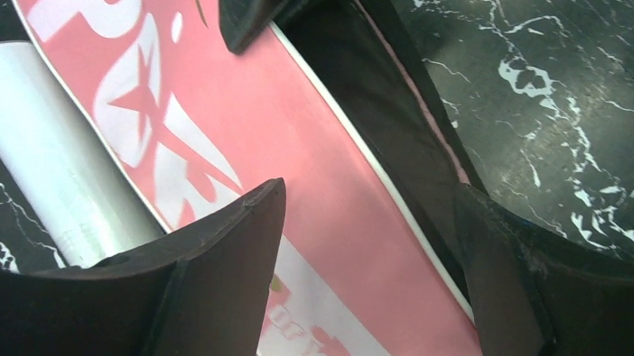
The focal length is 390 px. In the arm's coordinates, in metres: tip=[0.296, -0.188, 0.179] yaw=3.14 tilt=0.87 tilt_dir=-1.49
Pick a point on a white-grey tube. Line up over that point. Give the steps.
White-grey tube: pixel (52, 168)
Spot straight below the gripper: (367, 189)
Gap right in the image ≈ -0.241 m
Gap up in the image ≈ -0.001 m
Image right, in the arm's axes = (cos(yaw), sin(yaw)) = (cos(3.14), sin(3.14)) = (-1.000, 0.002)
Image up, in the arm's axes = (-sin(yaw), cos(yaw)) = (-0.002, -1.000)
Move = gap right × image right + gap up × image up = -0.241 × (-1.000, 0.002) + (-0.001) × (-0.002, -1.000) = (0.241, 0.001) m
New position = tip + move = (0.296, -0.188) + (0.241, 0.001) = (0.537, -0.187) m
Length of the move = √(0.241² + 0.001²) = 0.241 m
Lined up to begin with (within 0.02 m)? 0.241 ≥ 0.02, so no
